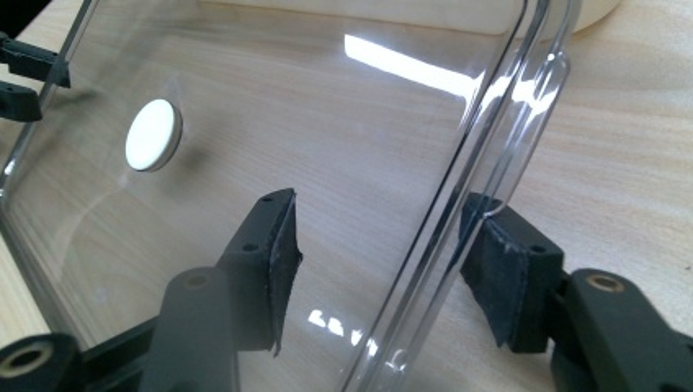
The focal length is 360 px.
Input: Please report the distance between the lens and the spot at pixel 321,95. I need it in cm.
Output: 17.1
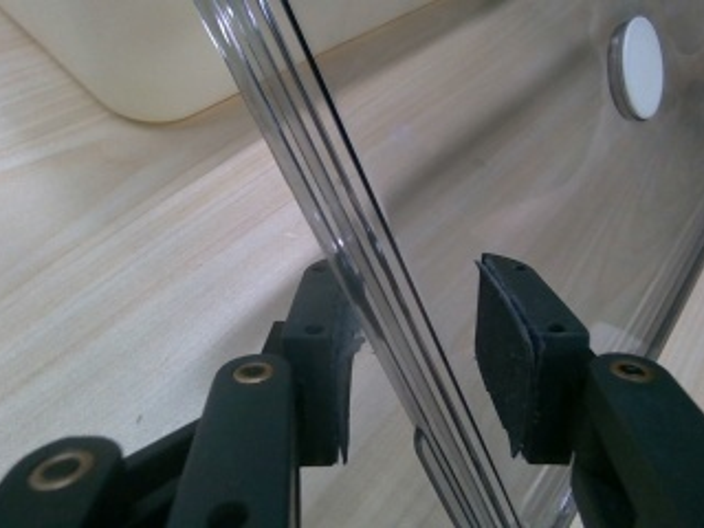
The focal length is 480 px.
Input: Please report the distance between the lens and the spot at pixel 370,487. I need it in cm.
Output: 14.6
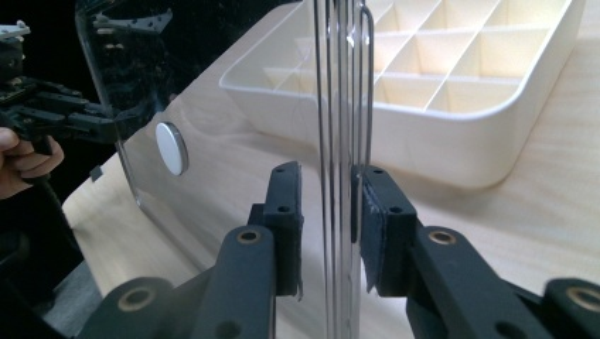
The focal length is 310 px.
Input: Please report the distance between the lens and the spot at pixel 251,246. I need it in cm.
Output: 6.6
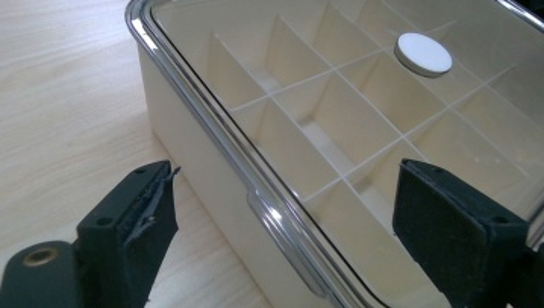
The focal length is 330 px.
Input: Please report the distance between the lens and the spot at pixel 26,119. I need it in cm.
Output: 19.8
